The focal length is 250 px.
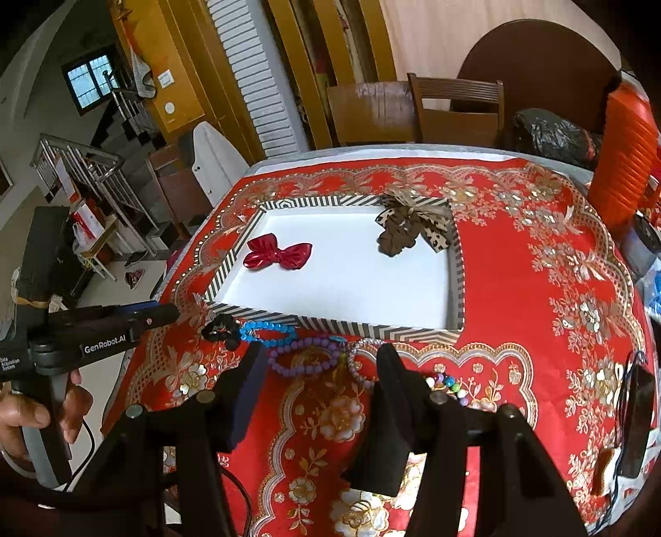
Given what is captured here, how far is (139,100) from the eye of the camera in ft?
6.751

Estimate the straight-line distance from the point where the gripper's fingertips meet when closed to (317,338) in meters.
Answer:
0.153

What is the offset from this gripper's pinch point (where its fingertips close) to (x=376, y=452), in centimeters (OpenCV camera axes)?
(4.7, 10.9, 4.8)

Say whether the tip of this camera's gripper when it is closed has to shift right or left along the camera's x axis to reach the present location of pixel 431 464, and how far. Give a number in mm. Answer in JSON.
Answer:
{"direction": "right", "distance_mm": 29}

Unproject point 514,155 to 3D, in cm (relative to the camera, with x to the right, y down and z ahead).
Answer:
(51.3, -33.5, 45.5)

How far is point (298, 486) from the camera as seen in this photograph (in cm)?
19.0

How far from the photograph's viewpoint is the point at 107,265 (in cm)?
234.2

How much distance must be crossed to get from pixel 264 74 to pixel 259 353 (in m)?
1.218

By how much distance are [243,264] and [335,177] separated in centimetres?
29.6

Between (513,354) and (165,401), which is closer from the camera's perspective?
(513,354)

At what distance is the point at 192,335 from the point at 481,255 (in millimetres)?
441

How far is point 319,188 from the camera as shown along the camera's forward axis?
51.0 cm

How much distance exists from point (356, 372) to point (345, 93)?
3.424 ft

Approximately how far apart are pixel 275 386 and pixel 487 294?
0.283 metres

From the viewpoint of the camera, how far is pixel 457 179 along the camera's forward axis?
1.417 ft

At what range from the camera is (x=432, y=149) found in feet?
1.757

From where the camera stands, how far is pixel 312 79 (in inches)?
32.74

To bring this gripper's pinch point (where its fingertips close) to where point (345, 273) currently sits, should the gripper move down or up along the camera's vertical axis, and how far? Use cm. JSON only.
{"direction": "up", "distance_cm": 4.9}

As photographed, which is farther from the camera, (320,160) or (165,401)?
(320,160)

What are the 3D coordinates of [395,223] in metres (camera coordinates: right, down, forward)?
(0.113, -0.088, 0.358)

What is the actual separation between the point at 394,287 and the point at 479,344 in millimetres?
129

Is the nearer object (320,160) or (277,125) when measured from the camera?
(320,160)

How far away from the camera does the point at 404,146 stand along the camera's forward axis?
56.6 cm

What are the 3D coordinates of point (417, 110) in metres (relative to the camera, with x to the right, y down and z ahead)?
(0.364, -0.638, 0.728)

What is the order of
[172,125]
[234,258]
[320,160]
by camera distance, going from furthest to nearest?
[172,125]
[320,160]
[234,258]

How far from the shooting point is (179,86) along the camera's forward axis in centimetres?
79.0

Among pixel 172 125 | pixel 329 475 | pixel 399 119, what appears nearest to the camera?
pixel 329 475
